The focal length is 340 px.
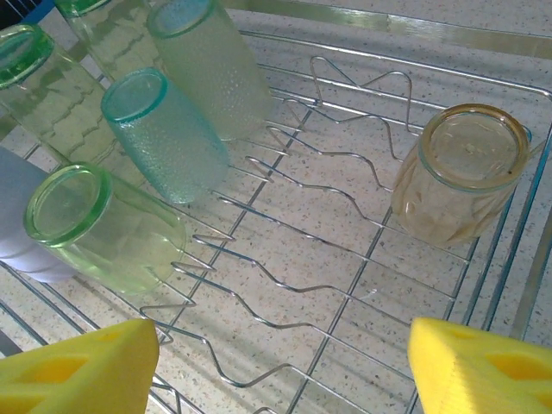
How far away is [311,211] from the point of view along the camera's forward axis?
12.07 inches

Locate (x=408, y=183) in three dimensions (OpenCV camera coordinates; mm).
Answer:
(85, -18, 219)

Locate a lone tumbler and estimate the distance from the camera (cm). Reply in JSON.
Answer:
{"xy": [461, 172], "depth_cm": 18.5}

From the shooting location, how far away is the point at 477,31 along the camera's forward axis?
212 millimetres

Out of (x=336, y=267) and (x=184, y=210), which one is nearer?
(x=336, y=267)

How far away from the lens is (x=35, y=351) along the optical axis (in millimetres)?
71

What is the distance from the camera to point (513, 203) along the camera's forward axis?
26.8 cm

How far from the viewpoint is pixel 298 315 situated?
0.267 meters

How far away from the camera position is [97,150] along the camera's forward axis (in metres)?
0.286

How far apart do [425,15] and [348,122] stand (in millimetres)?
176

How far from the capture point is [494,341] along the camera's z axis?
7.4 cm

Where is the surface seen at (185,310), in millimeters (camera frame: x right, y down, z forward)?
(-79, 86, 292)

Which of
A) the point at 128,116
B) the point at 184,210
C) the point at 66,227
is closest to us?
the point at 66,227

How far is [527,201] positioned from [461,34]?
0.467ft

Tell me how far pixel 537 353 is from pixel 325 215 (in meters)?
0.235

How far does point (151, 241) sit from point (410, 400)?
214mm

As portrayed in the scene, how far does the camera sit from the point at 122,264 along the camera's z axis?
241 mm
